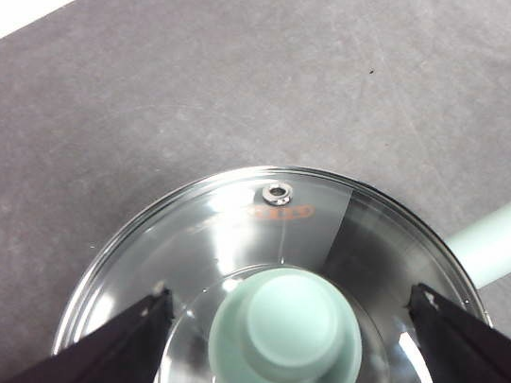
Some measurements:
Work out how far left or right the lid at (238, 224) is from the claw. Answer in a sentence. In the left-right direction, the lid at (238, 224) is displaced from the claw by 2.5 centimeters left.
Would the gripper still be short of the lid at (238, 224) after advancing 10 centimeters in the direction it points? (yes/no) no
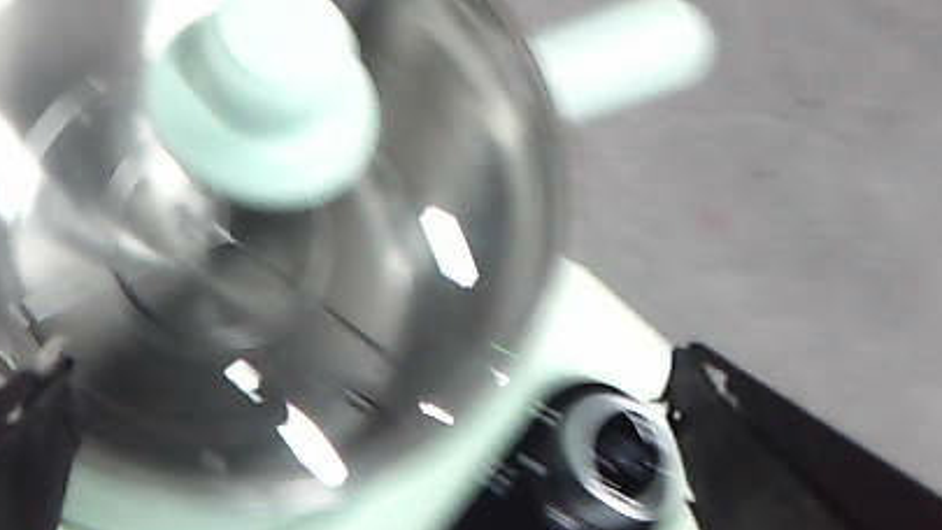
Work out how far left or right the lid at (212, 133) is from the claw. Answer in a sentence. In the left-right direction, the lid at (212, 133) is displaced from the claw by 3.5 centimeters left.
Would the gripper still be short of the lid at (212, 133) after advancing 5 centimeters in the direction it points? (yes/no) yes
